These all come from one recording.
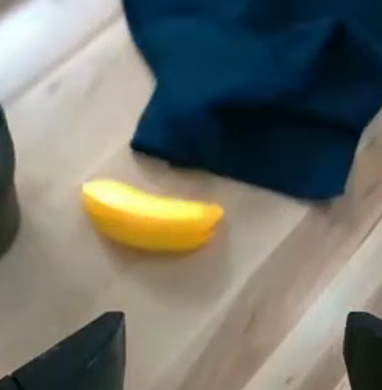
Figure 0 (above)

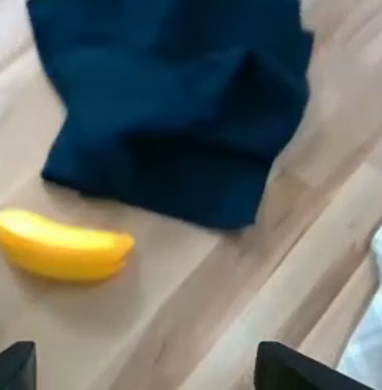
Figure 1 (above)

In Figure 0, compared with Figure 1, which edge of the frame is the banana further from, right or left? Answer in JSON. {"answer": "left"}
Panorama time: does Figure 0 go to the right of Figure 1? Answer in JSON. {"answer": "no"}
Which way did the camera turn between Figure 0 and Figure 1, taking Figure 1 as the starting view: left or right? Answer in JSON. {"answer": "left"}
